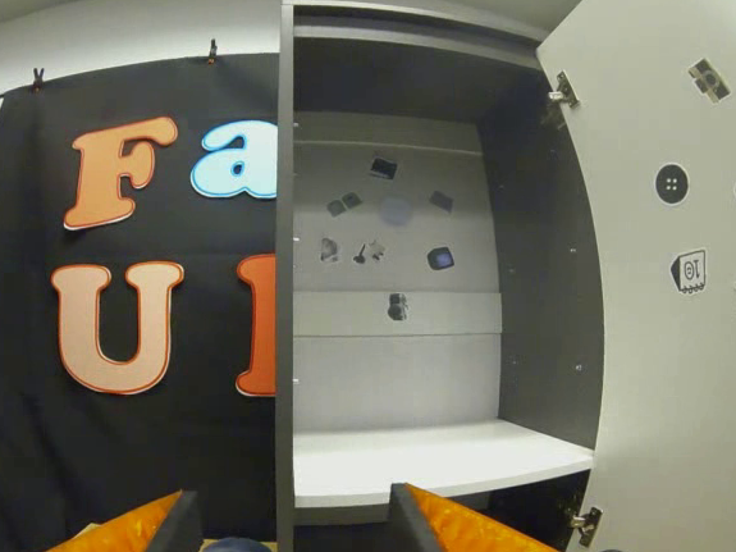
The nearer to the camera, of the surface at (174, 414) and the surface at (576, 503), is the surface at (576, 503).
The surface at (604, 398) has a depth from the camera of 15.1 inches.
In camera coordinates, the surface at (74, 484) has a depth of 25.2 inches.
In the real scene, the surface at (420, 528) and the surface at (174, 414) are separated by 29.6 inches, point to point.
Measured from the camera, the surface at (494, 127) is 26.8 inches away.
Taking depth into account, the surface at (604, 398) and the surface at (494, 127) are 21.2 inches apart.
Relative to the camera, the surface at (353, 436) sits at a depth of 21.8 inches.
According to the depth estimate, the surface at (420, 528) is 4.3 inches from the camera.
